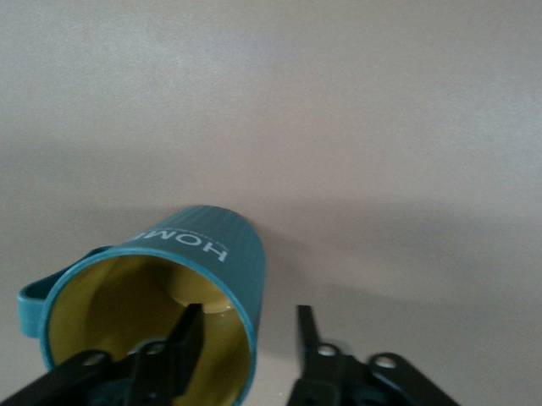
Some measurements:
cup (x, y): (161, 295)
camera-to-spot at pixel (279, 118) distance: 196 mm.
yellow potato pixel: Can't see any yellow potato.
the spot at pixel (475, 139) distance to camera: 192 mm.
